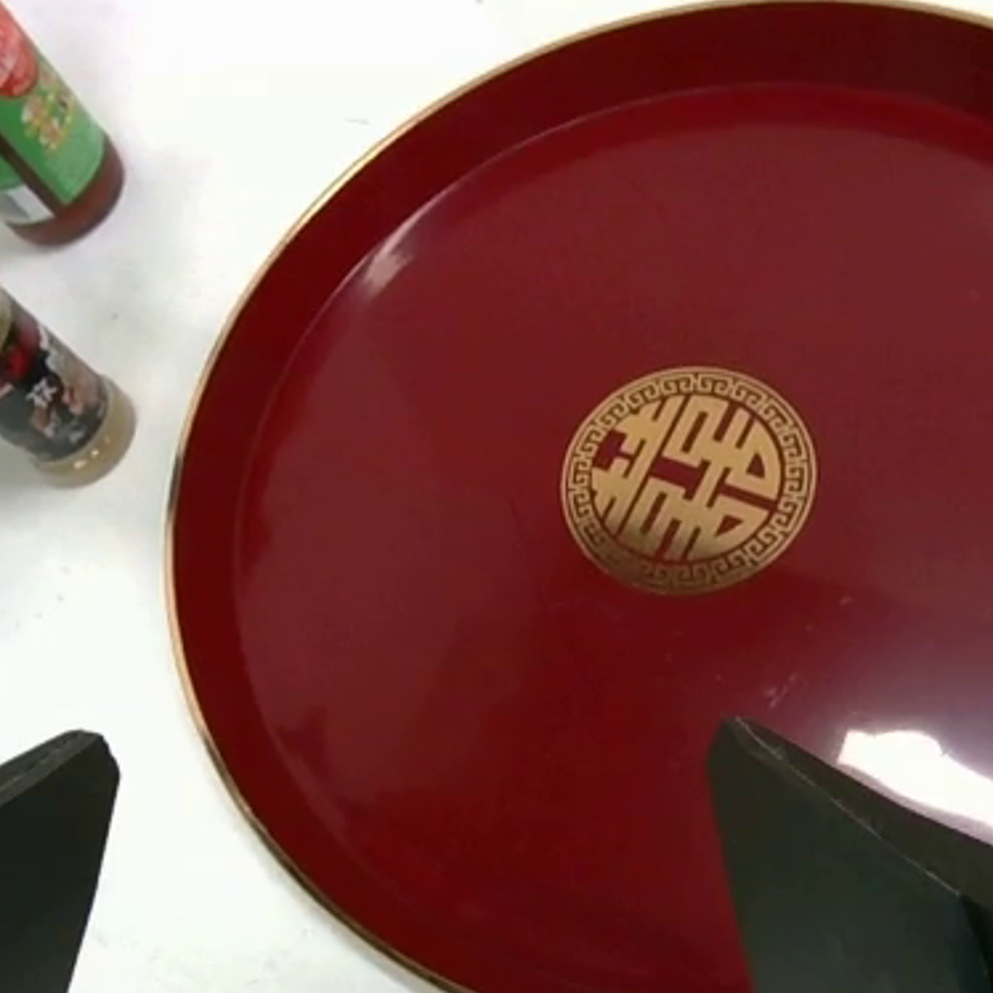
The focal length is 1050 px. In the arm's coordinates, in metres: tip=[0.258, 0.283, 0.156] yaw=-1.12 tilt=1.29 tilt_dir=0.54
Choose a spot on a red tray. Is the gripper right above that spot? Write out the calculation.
Red tray: pixel (795, 365)
Spot straight below the gripper: (584, 887)
Offset right in the picture ≈ 0.071 m
Offset up in the picture ≈ 0.140 m
Picture right, in the arm's axes = (cos(yaw), sin(yaw)) = (cos(-1.12), sin(-1.12)) = (0.436, -0.900)
Picture up, in the arm's axes = (-sin(yaw), cos(yaw)) = (0.900, 0.436)
Move = offset right * picture right + offset up * picture up = 0.071 * (0.436, -0.900) + 0.140 * (0.900, 0.436) = (0.157, -0.003) m
Target = tip + move = (0.258, 0.283) + (0.157, -0.003) = (0.415, 0.280) m
Length of the move = sqrt(0.157^2 + (-0.003)^2) = 0.157 m
Lined up (within 0.02 m)? 0.157 >= 0.02, so no
